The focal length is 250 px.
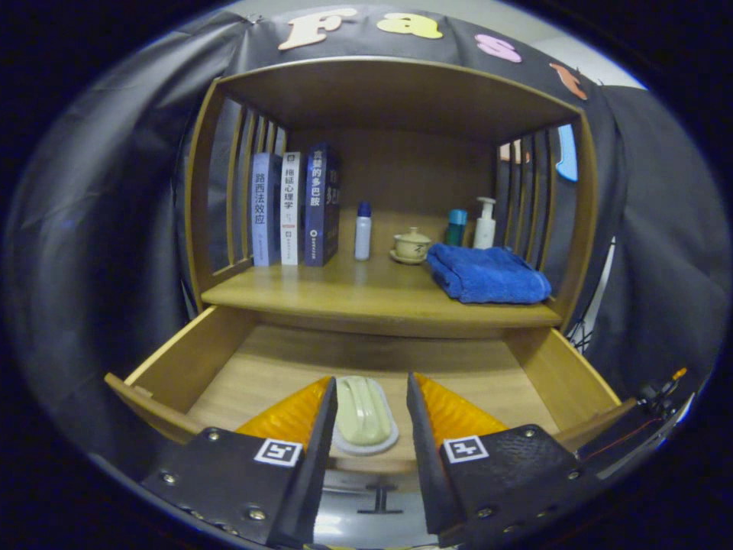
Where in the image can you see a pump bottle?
(485,223)

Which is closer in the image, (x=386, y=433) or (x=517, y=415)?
(x=386, y=433)

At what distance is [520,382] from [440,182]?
52.2cm

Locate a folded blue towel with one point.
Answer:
[488, 275]

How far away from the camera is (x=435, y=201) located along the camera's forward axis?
575mm

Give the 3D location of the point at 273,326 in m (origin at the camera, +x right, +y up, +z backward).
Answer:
(-0.176, -0.110, -0.442)

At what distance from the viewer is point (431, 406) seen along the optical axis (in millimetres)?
101

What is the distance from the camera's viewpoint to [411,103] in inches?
13.85

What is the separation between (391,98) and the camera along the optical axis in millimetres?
339

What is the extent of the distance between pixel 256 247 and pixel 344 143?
36.4 cm

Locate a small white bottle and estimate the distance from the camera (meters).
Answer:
[363,231], 0.516 meters

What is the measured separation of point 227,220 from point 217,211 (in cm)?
35.3

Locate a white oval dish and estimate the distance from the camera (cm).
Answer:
(362, 416), 21.9 cm

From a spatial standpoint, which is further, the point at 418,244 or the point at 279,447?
the point at 418,244

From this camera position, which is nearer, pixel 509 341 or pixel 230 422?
pixel 230 422

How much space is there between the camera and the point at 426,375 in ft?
1.08

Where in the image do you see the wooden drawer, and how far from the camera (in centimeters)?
(183, 365), 22.5 centimeters

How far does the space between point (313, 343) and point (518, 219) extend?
0.48 metres

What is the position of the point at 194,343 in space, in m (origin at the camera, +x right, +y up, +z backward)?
(-0.221, -0.096, -0.252)

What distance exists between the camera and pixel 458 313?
0.30 m

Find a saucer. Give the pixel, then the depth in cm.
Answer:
[410, 261], 51.0 cm

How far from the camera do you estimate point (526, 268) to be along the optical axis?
35.5cm

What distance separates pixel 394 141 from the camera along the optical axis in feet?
1.75
